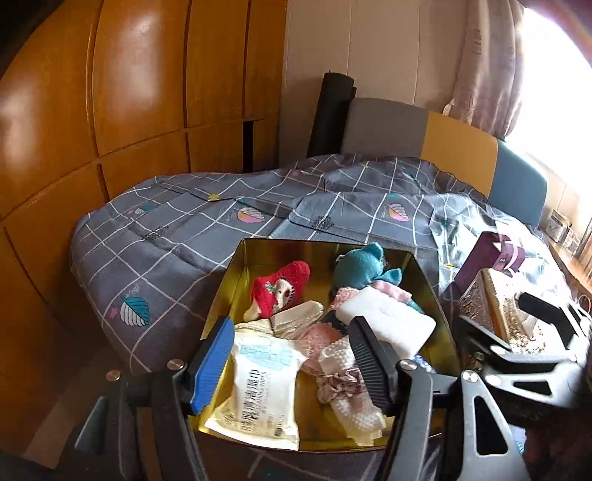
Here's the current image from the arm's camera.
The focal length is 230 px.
Prompt: is the grey checked quilt at pixel (184, 236) further away than 19 centimeters from cam
Response: Yes

Prompt: is the teal plush at pixel (360, 266) further away than 12 centimeters from cam
Response: Yes

Prompt: is the white sponge at pixel (384, 318) further away than 30 centimeters from cam
Response: No

